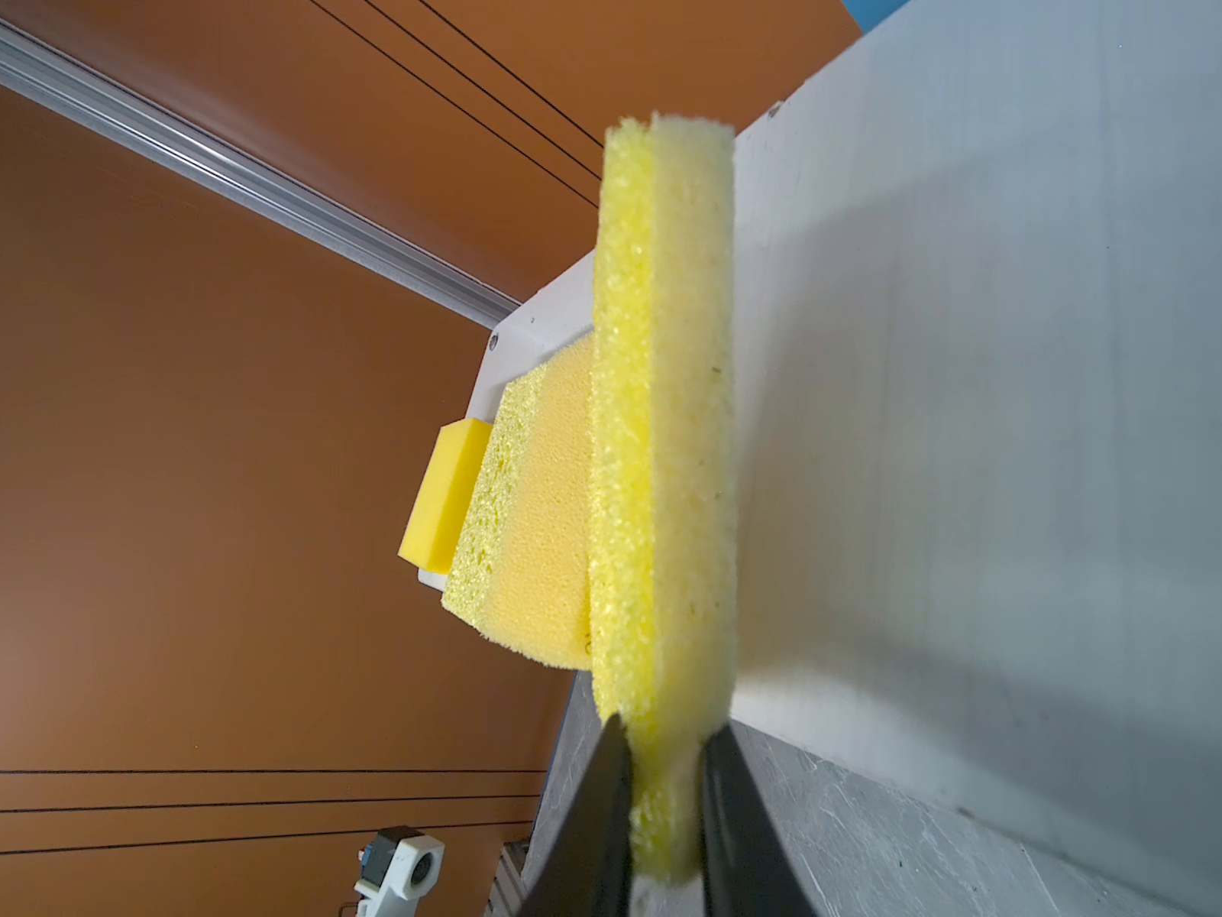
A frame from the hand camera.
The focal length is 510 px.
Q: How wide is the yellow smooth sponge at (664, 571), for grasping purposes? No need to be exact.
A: approx. 2 centimetres
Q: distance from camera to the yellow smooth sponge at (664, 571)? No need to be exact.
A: approx. 8 centimetres
